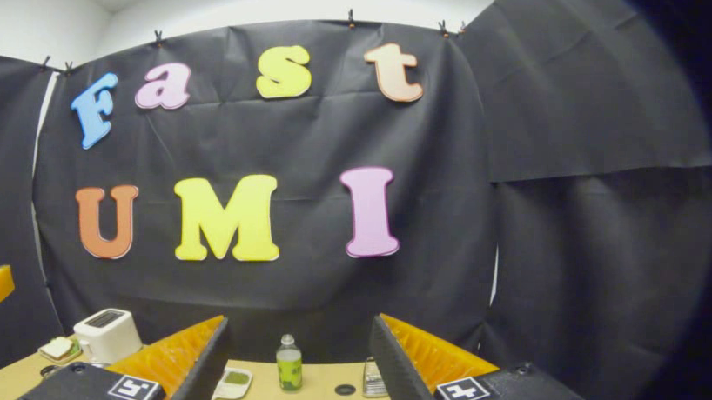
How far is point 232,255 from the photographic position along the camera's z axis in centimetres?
82.6

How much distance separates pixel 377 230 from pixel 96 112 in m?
1.266

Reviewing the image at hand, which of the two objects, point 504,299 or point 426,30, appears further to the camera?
point 426,30

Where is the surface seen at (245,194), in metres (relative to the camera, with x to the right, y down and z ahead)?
(-0.359, -0.024, 0.865)

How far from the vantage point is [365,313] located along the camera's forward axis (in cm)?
87.3

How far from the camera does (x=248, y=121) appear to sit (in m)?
0.891

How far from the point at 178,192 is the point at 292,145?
1.437 feet

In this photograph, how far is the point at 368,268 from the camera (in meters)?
0.882

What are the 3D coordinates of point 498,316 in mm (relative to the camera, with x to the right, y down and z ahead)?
(561, 470, 871)

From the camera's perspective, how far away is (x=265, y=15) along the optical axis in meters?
0.949

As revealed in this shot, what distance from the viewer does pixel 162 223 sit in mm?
767

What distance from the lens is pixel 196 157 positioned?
0.843 m

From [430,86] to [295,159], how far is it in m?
0.602

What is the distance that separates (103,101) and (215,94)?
1.789 feet

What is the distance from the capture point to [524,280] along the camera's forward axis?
786 mm

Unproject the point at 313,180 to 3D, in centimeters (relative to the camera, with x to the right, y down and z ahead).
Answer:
(-13.6, -7.3, 89.9)

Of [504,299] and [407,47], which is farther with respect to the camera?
[407,47]

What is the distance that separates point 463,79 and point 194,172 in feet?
3.641

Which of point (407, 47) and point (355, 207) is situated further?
point (407, 47)

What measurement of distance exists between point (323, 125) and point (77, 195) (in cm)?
102.5

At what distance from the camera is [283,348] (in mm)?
561
